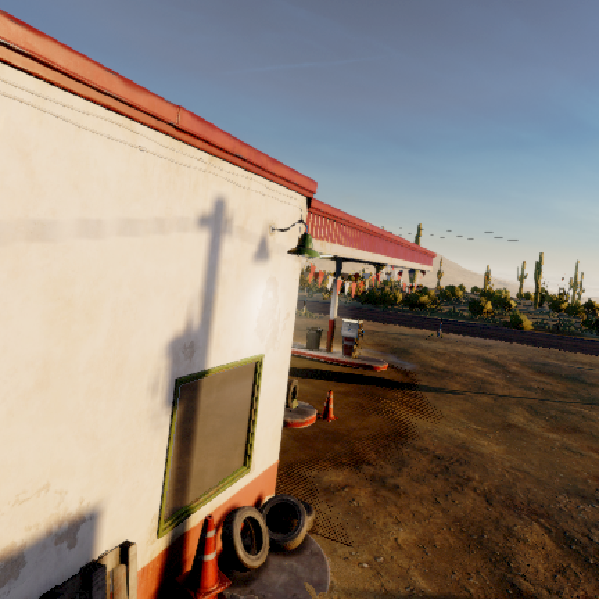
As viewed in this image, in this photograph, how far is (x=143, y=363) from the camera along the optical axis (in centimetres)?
408

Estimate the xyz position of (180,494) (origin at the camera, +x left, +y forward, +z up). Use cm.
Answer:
(125, 501, -204)

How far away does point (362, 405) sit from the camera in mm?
12767

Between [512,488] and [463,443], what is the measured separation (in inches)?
81.7

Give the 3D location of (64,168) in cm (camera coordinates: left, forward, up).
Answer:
(162, 305, 92)

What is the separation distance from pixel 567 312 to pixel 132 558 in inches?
2215

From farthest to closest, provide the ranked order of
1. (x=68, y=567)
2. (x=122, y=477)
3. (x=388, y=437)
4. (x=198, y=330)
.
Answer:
(x=388, y=437) > (x=198, y=330) > (x=122, y=477) > (x=68, y=567)

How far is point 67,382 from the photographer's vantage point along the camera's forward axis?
11.1 ft

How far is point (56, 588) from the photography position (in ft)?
11.9

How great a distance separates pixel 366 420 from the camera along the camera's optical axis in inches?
453

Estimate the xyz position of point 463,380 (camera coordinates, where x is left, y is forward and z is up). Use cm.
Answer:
(-614, 1667, -294)

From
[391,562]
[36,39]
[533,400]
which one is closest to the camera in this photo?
[36,39]

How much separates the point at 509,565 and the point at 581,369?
1651cm

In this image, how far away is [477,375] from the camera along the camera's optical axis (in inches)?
698

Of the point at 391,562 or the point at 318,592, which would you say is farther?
the point at 391,562

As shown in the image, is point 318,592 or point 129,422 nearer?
point 129,422

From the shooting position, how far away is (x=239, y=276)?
5255 millimetres

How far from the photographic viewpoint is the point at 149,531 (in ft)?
14.9

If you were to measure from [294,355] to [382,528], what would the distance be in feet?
37.4

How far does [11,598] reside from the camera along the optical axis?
3.33m

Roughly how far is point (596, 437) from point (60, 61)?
14.1 m

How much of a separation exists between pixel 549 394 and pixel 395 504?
1099cm

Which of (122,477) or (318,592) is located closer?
(122,477)
